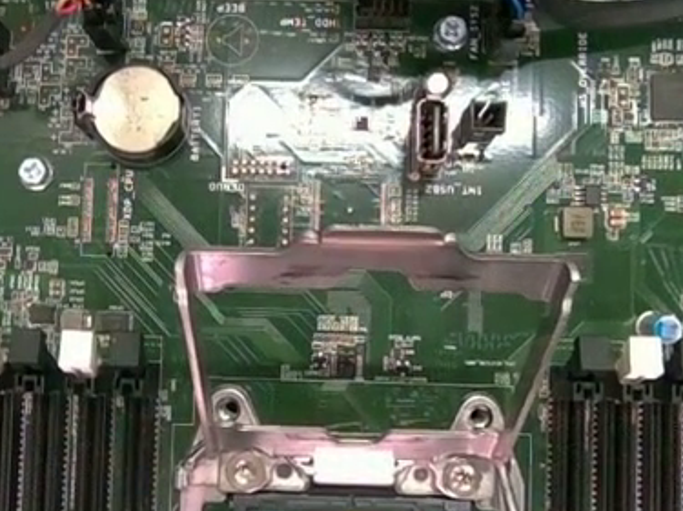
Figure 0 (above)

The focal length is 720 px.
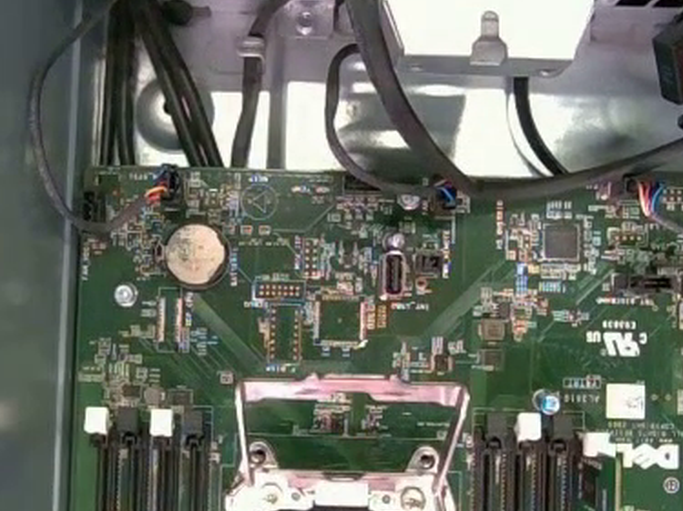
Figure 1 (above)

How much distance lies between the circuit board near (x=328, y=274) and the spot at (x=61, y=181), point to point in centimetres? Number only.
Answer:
9.2
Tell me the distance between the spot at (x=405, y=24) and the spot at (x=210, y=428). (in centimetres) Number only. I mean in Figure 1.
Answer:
14.2
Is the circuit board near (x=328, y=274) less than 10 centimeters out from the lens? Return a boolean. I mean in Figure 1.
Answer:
False
